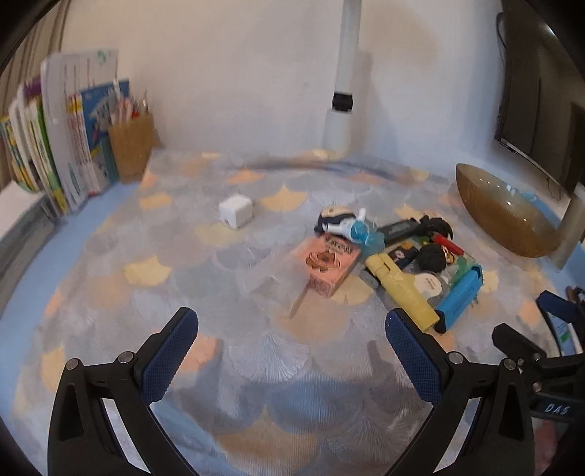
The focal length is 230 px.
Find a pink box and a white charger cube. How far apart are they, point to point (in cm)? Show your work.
Pink box: at (327, 266), depth ≈ 18.2 cm
White charger cube: at (236, 211), depth ≈ 23.0 cm
Gap in the image plane ≈ 10.1 cm
Depth gap = 23.0 - 18.2 = 4.8 cm
Total distance = sqrt(gap in the image plane^2 + depth gap^2) = sqrt(10.1^2 + 4.8^2) = 11.2 cm
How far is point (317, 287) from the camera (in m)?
0.180
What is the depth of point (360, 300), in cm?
17.9
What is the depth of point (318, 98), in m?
0.347
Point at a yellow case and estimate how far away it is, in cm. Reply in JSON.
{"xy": [402, 289], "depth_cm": 15.5}
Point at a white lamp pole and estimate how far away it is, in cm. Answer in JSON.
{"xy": [344, 81], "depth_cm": 26.6}
